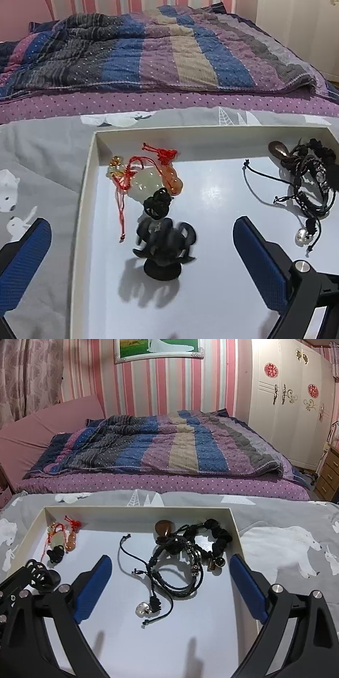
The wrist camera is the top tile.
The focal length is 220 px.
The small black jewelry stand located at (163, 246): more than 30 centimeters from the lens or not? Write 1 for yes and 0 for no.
0

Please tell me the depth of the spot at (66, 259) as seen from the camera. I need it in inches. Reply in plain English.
From where the picture was taken, the spot at (66, 259) is about 7 inches away.

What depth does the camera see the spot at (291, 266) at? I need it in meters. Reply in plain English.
The z-distance from the camera to the spot at (291, 266) is 0.07 meters.

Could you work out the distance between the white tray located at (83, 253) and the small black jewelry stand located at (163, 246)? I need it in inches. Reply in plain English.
Between the white tray located at (83, 253) and the small black jewelry stand located at (163, 246), the distance is 3 inches.

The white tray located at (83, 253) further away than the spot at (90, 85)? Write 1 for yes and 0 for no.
0

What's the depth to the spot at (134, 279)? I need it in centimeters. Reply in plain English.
Along the camera's viewing axis, the spot at (134, 279) is 17 centimeters out.

